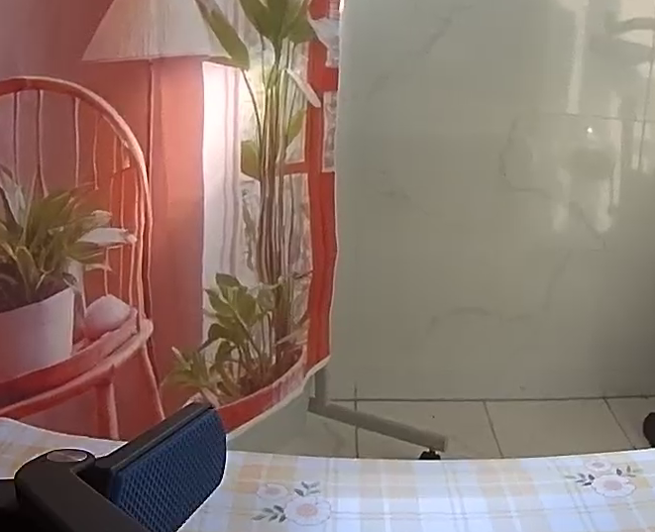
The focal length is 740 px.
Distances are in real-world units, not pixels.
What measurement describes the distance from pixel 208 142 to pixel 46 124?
0.30 metres

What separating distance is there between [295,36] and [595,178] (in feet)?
2.42

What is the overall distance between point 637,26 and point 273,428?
1098 millimetres

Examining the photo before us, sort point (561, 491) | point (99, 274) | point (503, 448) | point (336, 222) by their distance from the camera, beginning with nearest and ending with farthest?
point (561, 491) < point (99, 274) < point (336, 222) < point (503, 448)

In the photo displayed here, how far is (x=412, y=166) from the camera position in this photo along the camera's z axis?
1.50 meters

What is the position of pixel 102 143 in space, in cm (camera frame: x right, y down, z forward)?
(-27.6, -14.4, 86.5)

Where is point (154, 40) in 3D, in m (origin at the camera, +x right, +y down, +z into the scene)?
(-0.227, -0.281, 0.898)

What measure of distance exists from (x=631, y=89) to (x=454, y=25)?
0.41 m

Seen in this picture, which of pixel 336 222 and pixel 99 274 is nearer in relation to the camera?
pixel 99 274

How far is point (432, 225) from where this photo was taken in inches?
60.50

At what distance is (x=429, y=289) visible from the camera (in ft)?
5.17

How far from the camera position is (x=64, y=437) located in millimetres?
685

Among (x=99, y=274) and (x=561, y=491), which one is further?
(x=99, y=274)

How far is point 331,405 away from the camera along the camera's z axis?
1.54 metres

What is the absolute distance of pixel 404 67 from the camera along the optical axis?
1439 mm

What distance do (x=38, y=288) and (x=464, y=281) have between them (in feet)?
3.24

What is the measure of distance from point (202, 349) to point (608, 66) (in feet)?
3.27

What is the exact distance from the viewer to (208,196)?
1.06 m

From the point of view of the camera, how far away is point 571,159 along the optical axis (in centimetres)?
150.2

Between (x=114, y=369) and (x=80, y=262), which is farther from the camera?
(x=114, y=369)

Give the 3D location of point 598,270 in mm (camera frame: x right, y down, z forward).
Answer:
(599, 14, 1579)

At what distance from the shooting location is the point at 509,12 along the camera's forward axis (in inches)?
55.27

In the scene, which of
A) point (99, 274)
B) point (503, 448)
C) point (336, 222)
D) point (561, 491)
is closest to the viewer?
point (561, 491)
